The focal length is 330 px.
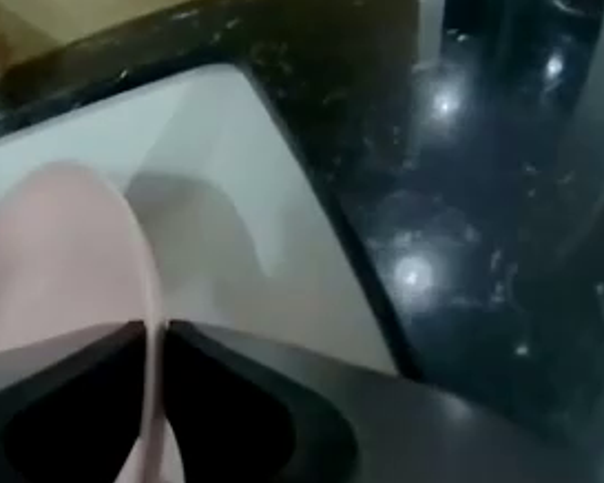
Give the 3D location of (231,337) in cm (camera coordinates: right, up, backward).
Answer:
(-2.0, -2.9, -10.1)

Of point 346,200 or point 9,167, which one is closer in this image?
point 346,200

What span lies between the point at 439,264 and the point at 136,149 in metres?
0.195

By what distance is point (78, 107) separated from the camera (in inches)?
6.47

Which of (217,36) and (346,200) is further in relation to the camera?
(217,36)

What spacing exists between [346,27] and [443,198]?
0.397 ft

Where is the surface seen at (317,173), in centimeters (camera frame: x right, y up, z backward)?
(0.6, 2.3, -11.8)

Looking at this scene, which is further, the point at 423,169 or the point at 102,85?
the point at 102,85

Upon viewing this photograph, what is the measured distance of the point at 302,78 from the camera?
0.482ft

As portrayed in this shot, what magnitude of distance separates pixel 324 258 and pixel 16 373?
0.095m

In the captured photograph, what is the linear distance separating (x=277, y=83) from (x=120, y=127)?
0.115 m

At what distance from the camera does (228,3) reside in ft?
0.684

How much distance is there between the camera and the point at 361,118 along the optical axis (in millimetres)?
130

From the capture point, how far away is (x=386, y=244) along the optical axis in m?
0.102

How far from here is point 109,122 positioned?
18.1cm

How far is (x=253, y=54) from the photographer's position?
163 mm

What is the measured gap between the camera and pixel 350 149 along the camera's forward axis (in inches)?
4.80

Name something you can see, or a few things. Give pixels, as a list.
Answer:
- plate [51, 280]
